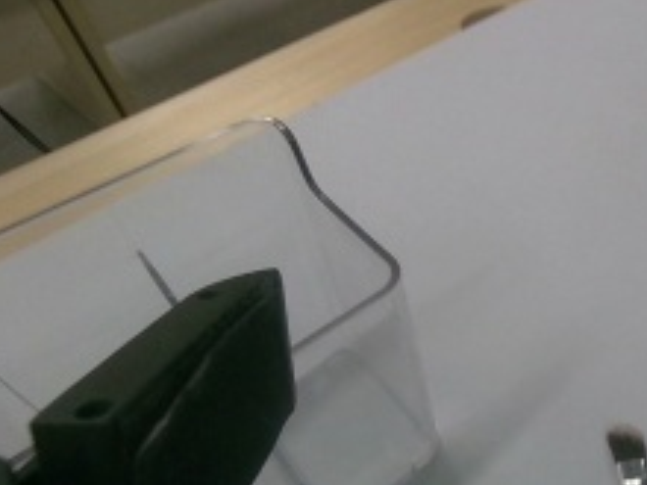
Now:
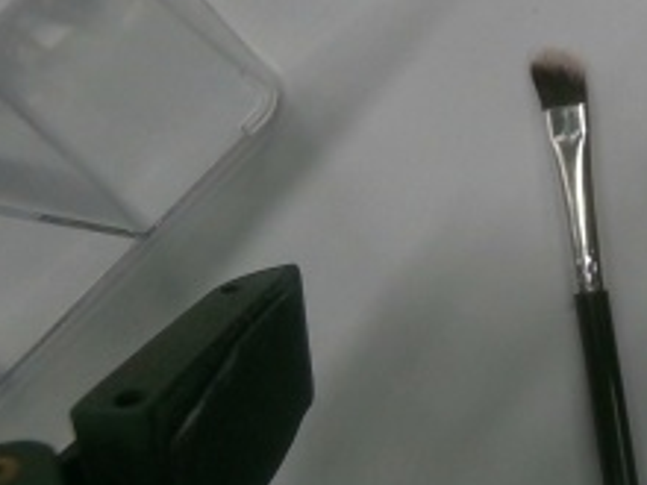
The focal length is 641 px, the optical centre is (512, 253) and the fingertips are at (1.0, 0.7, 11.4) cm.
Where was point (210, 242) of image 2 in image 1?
out of view
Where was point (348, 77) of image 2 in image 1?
[484, 435]
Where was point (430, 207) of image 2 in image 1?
out of view
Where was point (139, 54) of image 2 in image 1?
[357, 415]
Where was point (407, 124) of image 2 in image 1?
[521, 468]
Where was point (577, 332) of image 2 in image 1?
out of view
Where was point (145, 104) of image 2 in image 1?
[353, 445]
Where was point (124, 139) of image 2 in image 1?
[335, 468]
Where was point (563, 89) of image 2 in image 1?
[629, 449]
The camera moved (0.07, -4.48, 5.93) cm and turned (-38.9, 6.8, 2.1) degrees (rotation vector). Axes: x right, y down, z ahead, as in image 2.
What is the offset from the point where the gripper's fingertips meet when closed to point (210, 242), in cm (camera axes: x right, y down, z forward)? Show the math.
Same point in image 1: out of view, so can't triangulate
Depth ≈ 13.4 cm
Right of the camera = (x - centre x) * depth / focal length = (210 - 512) * 13.4 / 641 = -6.3 cm
Down from the camera = (y - centre y) * depth / focal length = (242 - 253) * 13.4 / 641 = -0.2 cm
From the fingertips = (right, down, depth) - fingertips = (-6.3, -0.2, 13.4) - (1.0, 0.7, 11.4) = (-7.3, -0.9, 2.0) cm
Would closing now pinch that exact spot? no
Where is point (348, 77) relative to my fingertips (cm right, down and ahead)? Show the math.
Same point in image 1: (484, 435)
Lens distortion: small
With the camera's turn undone = (484, 435) rotated by (38.9, -6.8, -2.1) degrees = (399, -18)
Parallax in y = -18 - 77 = -95 px
Pixels from centre = -18 - 253 = -271 px
Depth = (focal length * move down - pixels from centre * move ahead) / parallax = (641 * (-4.48) - (-271) * 5.93) / (-95) = (-2871.68 - (-1607.03)) / (-95) = -1264.65 / (-95) = 13.3 cm
Right of the camera = (x - centre x) * depth / focal length = (348 - 512) * 13.3 / 641 = -3.4 cm
Down from the camera = (y - centre y) * depth / focal length = (77 - 253) * 13.3 / 641 = -3.7 cm
From the fingertips = (right, down, depth) - fingertips = (-3.4, -3.7, 13.3) - (1.0, 0.7, 11.4) = (-4.4, -4.4, 1.9) cm
Would closing now pinch that exact spot? no
